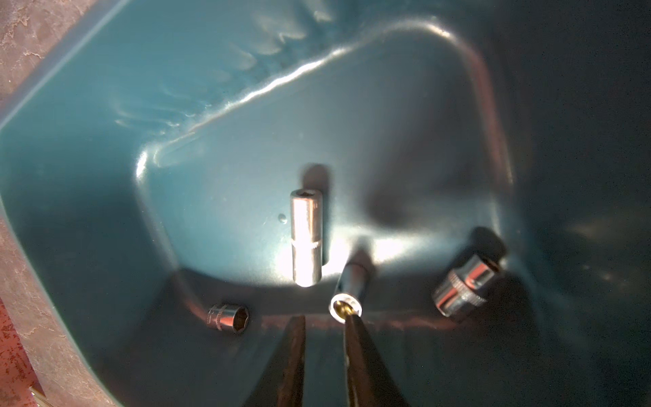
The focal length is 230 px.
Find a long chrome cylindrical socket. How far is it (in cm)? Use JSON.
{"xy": [306, 199], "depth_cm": 11.2}
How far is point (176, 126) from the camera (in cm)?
14.0
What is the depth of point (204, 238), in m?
0.164
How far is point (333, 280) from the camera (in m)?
0.136
